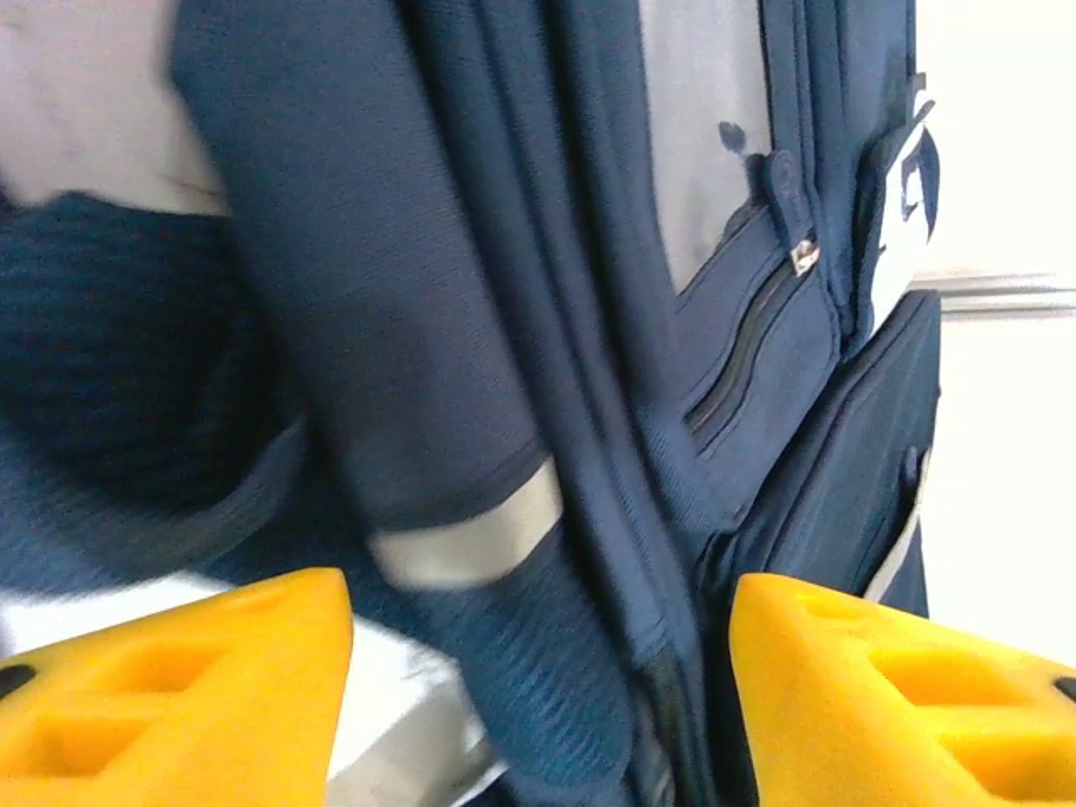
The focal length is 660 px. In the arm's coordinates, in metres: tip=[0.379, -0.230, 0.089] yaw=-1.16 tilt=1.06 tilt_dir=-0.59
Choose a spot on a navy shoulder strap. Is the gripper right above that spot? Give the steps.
Navy shoulder strap: at (506, 607)
Where the gripper would land: (451, 584)
Gap right in the picture ≈ 0.010 m
Gap up in the picture ≈ -0.005 m
Picture right, in the arm's axes = (cos(yaw), sin(yaw)) = (cos(-1.16), sin(-1.16)) = (0.399, -0.917)
Picture up, in the arm's axes = (-sin(yaw), cos(yaw)) = (0.917, 0.399)
Move = gap right × picture right + gap up × picture up = 0.010 × (0.399, -0.917) + (-0.005) × (0.917, 0.399) = (-0.001, -0.011) m
New position = tip + move = (0.379, -0.230) + (-0.001, -0.011) = (0.378, -0.241) m
Distance to move = √((-0.001)² + (-0.011)²) = 0.011 m
Lined up (within 0.02 m)? 0.011 < 0.02, so yes
